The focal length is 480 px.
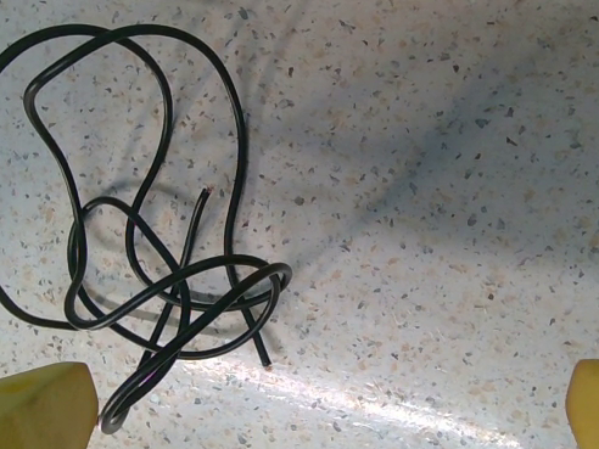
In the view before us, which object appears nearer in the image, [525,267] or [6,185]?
[525,267]

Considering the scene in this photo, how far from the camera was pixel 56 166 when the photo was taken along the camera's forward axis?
0.665ft

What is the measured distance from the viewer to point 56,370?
0.089 m

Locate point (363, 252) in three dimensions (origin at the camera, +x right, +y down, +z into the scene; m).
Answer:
(0.024, 0.010, 0.174)

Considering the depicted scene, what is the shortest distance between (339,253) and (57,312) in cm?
12.3

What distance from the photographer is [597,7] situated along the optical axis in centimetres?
15.0

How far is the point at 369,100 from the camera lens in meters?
0.170

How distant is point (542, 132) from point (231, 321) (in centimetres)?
13.3

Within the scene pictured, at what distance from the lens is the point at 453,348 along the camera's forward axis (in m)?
0.169

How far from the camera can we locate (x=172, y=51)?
0.187 m

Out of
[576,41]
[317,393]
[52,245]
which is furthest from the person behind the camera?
[52,245]

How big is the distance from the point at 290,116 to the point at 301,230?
4.3 cm

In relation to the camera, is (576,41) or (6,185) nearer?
(576,41)

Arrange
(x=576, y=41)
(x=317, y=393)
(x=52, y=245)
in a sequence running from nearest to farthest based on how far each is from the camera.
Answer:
(x=576, y=41) → (x=317, y=393) → (x=52, y=245)

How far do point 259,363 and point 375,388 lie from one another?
4.5 centimetres

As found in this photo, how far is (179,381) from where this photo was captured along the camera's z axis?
195 mm

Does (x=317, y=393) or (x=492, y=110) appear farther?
(x=317, y=393)

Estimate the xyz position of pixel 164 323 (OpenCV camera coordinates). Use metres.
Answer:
(-0.053, 0.039, 0.192)

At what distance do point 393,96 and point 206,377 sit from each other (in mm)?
130

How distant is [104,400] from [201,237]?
82 millimetres

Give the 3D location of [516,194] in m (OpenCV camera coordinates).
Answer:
(0.075, -0.010, 0.160)

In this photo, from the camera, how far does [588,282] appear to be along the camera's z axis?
0.156m

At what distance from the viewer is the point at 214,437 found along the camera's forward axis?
0.632ft
